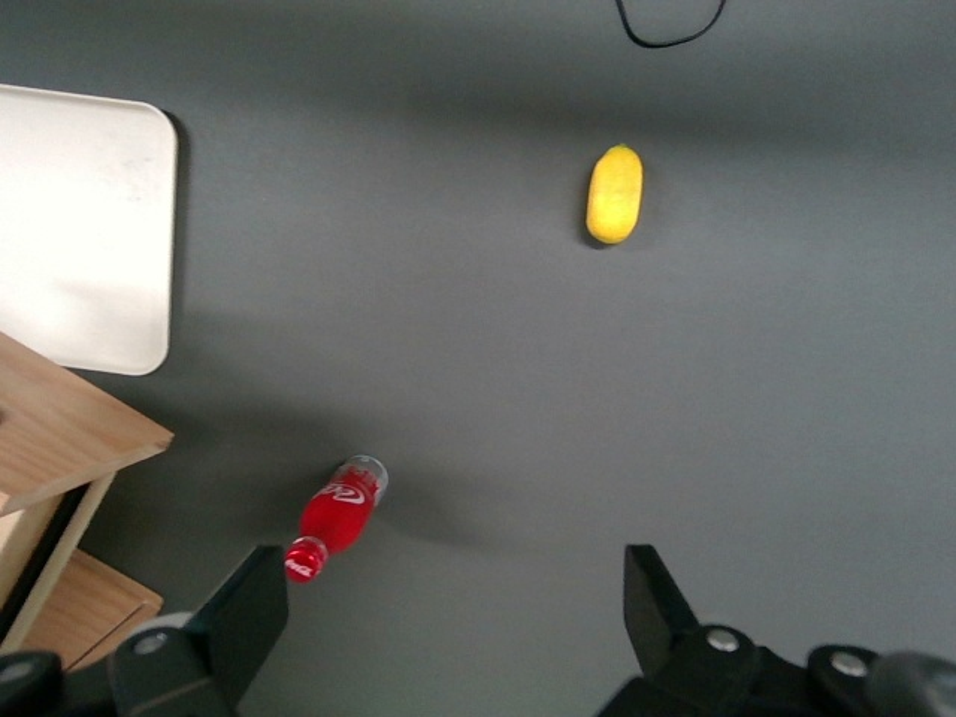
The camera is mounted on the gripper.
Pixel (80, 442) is 23 centimeters above the tabletop.
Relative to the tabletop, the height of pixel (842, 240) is 0 centimeters.
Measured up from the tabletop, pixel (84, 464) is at 25 centimeters.
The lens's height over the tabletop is 58 centimeters.
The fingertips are 44 centimeters off the tabletop.
